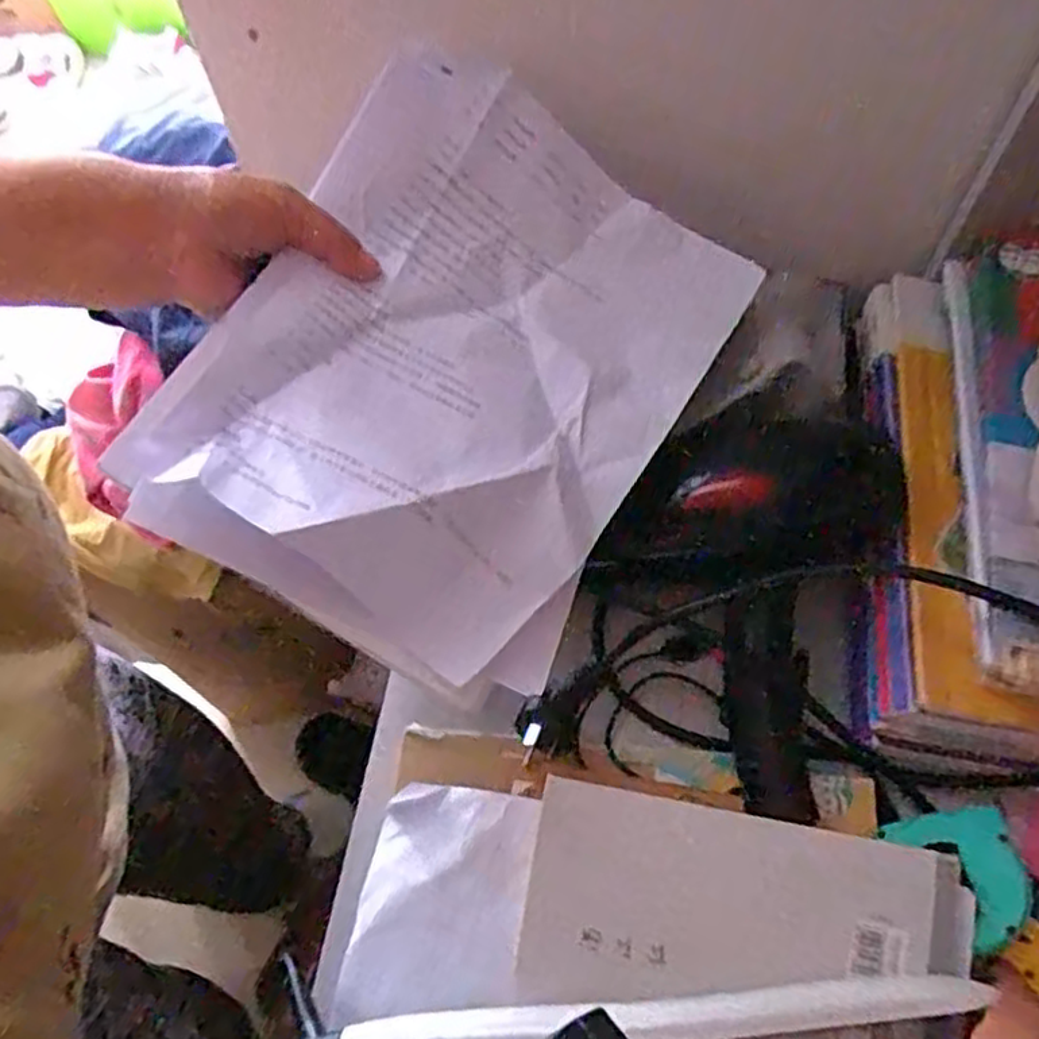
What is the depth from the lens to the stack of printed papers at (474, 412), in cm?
42.4
